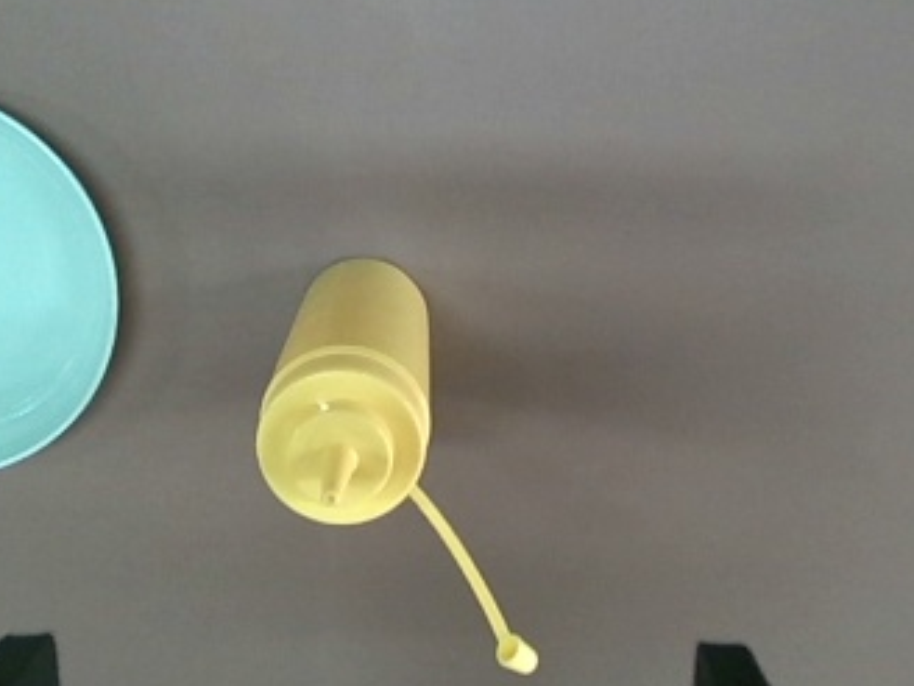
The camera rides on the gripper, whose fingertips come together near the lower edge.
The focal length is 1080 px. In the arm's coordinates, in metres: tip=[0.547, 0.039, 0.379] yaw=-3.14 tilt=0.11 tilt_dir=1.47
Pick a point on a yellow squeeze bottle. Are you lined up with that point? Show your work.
Yellow squeeze bottle: at (349, 400)
Where the gripper would land: (437, 219)
Gap right in the image ≈ -0.029 m
Gap up in the image ≈ -0.036 m
Image right, in the arm's axes = (cos(yaw), sin(yaw)) = (cos(-3.14), sin(-3.14)) = (-1.000, -0.002)
Image up, in the arm's axes = (-sin(yaw), cos(yaw)) = (0.002, -1.000)
Move = gap right × image right + gap up × image up = -0.029 × (-1.000, -0.002) + (-0.036) × (0.002, -1.000) = (0.029, 0.036) m
New position = tip + move = (0.547, 0.039) + (0.029, 0.036) = (0.576, 0.075) m
Length of the move = √(0.029² + 0.036²) = 0.046 m
Lined up (within 0.02 m)? 0.046 ≥ 0.02, so no
